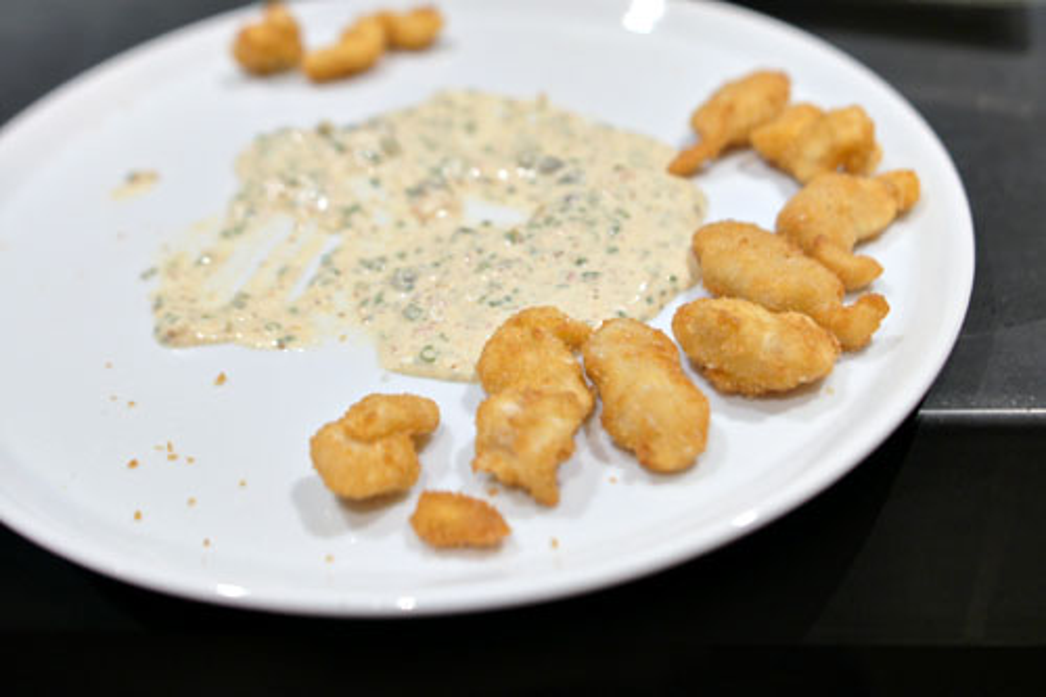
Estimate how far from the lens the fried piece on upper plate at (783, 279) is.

0.430 metres

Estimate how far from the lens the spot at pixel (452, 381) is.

0.429 metres

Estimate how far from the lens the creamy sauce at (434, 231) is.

0.488 metres

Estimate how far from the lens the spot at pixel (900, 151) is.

0.491 metres

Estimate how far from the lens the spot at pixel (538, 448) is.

0.391 metres

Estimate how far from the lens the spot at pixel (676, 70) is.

0.553 metres

